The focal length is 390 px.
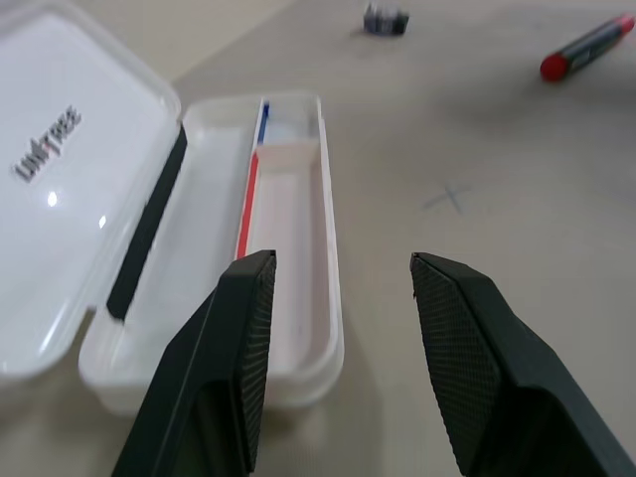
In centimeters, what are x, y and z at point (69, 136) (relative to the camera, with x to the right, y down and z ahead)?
(-11.4, -4.8, 17.8)

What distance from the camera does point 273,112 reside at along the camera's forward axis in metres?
0.268

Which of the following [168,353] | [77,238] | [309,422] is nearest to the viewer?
[168,353]

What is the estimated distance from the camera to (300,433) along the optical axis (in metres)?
0.124

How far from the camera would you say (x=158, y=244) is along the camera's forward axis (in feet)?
0.626

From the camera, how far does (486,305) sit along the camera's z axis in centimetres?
7.1

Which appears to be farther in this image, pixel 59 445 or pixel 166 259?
pixel 166 259

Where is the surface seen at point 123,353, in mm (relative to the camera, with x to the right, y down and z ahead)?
(-74, 43, 149)

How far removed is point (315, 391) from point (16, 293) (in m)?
0.107

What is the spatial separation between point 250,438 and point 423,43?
0.385 meters

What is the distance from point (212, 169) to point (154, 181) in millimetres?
38

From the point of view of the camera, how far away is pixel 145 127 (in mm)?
218

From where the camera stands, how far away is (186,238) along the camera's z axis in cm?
19.3

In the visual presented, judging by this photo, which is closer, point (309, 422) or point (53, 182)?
point (309, 422)

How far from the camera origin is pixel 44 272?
0.468 ft

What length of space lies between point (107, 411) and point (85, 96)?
0.501 ft

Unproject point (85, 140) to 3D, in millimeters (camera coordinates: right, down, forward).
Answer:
(-109, -48, 184)

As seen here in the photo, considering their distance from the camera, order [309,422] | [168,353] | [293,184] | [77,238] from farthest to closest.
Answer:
[293,184] → [77,238] → [309,422] → [168,353]

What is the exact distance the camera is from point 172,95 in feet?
0.811

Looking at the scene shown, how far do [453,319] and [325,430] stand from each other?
7.1 centimetres

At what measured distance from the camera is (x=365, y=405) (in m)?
0.128

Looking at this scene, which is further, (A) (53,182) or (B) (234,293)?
(A) (53,182)

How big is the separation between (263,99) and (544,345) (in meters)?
0.244
